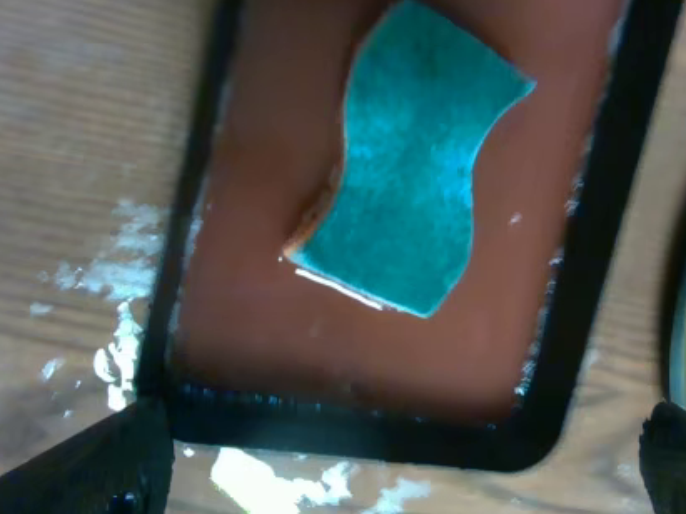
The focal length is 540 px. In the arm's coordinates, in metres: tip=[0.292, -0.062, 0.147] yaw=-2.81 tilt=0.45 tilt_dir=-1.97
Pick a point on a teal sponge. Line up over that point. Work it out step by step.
Teal sponge: at (434, 85)
Where the gripper would land: (301, 270)
Error right in the picture ≈ 0.053 m
Error up in the picture ≈ 0.079 m
Picture right, in the arm's axes = (cos(yaw), sin(yaw)) = (cos(-2.81), sin(-2.81)) = (-0.946, -0.326)
Picture up, in the arm's axes = (-sin(yaw), cos(yaw)) = (0.326, -0.946)
Move = error right * picture right + error up * picture up = 0.053 * (-0.946, -0.326) + 0.079 * (0.326, -0.946) = (-0.024, -0.092) m
New position = tip + move = (0.292, -0.062) + (-0.024, -0.092) = (0.268, -0.154) m
Length of the move = sqrt((-0.024)^2 + (-0.092)^2) = 0.095 m
Lined up already (within 0.02 m)? 0.095 >= 0.02, so no
